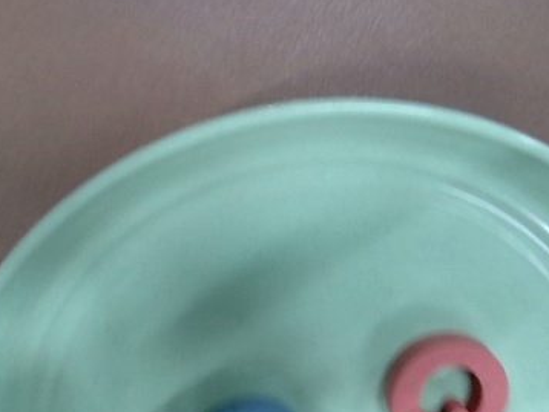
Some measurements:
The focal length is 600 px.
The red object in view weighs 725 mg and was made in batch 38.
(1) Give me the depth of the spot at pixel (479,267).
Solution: 15.4 cm
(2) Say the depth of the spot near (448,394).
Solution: 16.1 cm
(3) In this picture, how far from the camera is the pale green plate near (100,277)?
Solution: 14.9 cm
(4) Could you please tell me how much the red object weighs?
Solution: 725 mg
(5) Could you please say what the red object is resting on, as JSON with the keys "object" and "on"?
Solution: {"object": "red object", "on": "pale green plate"}
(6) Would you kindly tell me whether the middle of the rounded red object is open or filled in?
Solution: Open, with a hole
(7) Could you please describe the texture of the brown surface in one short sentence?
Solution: It has a fine, slightly grainy texture.
